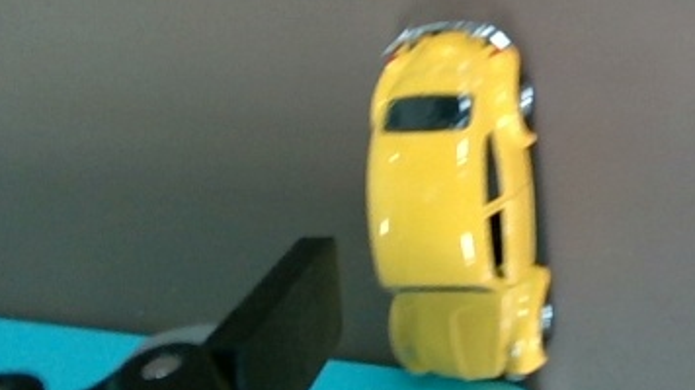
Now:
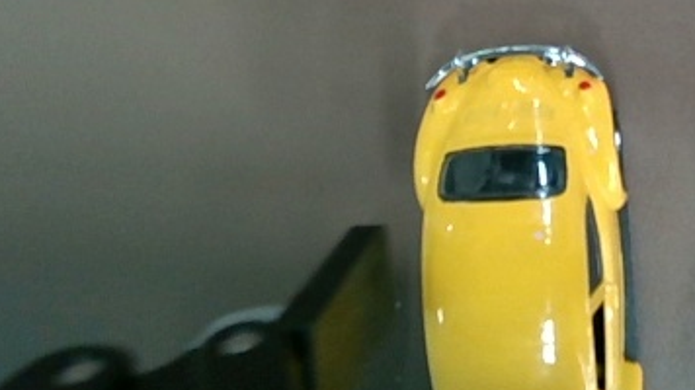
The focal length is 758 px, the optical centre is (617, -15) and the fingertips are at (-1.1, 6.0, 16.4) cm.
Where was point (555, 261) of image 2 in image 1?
[462, 177]
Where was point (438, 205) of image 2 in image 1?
[381, 136]
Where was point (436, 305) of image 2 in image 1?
[380, 208]
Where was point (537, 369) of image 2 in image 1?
[454, 261]
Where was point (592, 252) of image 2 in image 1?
[491, 172]
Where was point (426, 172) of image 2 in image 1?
[376, 112]
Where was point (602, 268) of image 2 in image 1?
[502, 185]
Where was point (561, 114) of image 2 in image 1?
[475, 73]
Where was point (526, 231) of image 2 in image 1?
[442, 154]
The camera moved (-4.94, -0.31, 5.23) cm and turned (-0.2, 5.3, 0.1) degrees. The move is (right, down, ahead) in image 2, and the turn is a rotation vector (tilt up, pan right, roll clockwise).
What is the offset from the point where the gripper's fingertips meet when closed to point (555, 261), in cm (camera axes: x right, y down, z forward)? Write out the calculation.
Same point in image 1: (462, 177)
Lens distortion: small
Without the rotation = (462, 177) rotated by (0.2, -5.3, -0.1) degrees = (388, 179)
Shift in x = 388 − 555 = -167 px
Pixels from centre = 388 − 617 = -229 px
Depth = (focal length × move right − pixels from centre × move ahead) / shift = (758 × (-4.94) − (-229) × 5.23) / (-167) = (-3744.52 − (-1197.67)) / (-167) = -2546.85 / (-167) = 15.3 cm
Right of the camera = (x − centre x) × depth / focal length = (555 − 617) × 15.3 / 758 = -1.3 cm
Down from the camera = (y − centre y) × depth / focal length = (261 − (-15)) × 15.3 / 758 = 5.6 cm
From the fingertips = (right, down, depth) − fingertips = (-1.3, 5.6, 15.3) − (-1.1, 6.0, 16.4) = (-0.2, -0.4, -1.1) cm
Is that point where the fingertips would close? yes
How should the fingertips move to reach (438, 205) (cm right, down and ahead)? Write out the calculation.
Same point in image 1: (381, 136)
Lens distortion: small
Without the rotation = (381, 136) rotated by (0.2, -5.3, -0.1) degrees = (302, 139)
Shift in x = 302 − 438 = -136 px
Pixels from centre = 302 − 617 = -315 px
Depth = (focal length × move right − pixels from centre × move ahead) / shift = (758 × (-4.94) − (-315) × 5.23) / (-136) = (-3744.52 − (-1647.45)) / (-136) = -2097.07 / (-136) = 15.4 cm
Right of the camera = (x − centre x) × depth / focal length = (438 − 617) × 15.4 / 758 = -3.6 cm
Down from the camera = (y − centre y) × depth / focal length = (205 − (-15)) × 15.4 / 758 = 4.5 cm
From the fingertips = (right, down, depth) − fingertips = (-3.6, 4.5, 15.4) − (-1.1, 6.0, 16.4) = (-2.5, -1.5, -1.0) cm
Is that point where the fingertips would close? maybe
